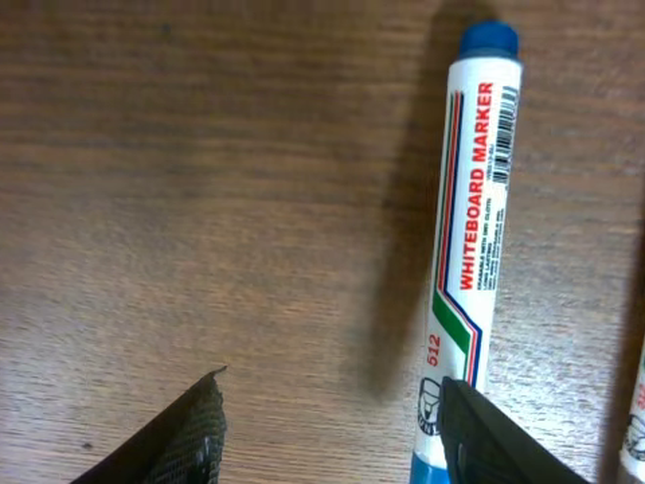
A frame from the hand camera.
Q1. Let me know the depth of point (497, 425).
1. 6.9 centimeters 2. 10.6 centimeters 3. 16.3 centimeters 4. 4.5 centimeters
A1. 1

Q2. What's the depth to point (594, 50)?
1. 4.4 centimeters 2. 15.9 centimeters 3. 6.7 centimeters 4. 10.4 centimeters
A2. 4

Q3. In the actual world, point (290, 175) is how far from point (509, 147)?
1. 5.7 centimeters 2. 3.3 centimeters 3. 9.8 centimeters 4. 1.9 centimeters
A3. 1

